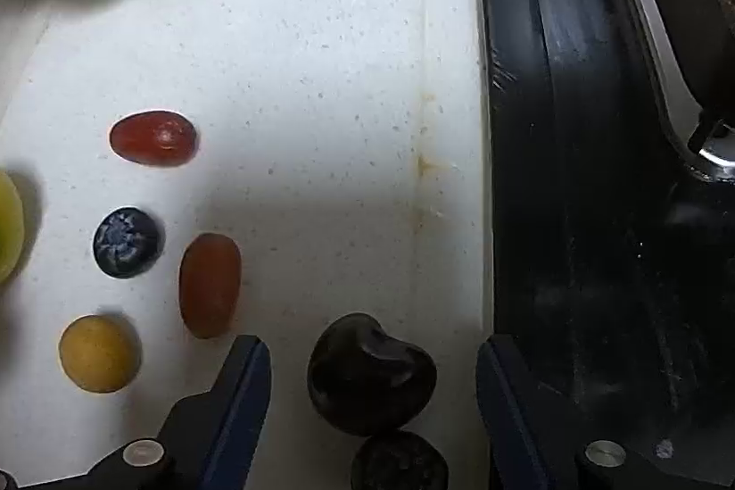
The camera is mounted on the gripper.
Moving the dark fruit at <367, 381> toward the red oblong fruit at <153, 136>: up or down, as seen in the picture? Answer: up
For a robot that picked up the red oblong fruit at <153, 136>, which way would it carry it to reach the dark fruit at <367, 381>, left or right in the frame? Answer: right
